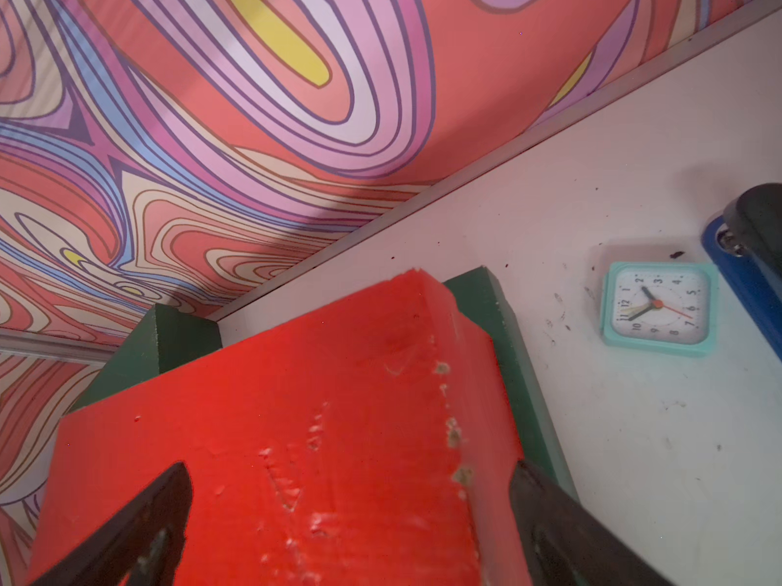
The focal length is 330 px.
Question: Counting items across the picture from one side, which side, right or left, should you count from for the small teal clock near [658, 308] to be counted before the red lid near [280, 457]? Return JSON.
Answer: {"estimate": "right"}

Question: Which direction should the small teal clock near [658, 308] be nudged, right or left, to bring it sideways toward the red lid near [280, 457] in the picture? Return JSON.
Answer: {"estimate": "left"}

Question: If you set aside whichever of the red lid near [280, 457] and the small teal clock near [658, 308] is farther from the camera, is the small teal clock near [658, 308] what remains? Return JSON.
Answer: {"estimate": "no"}

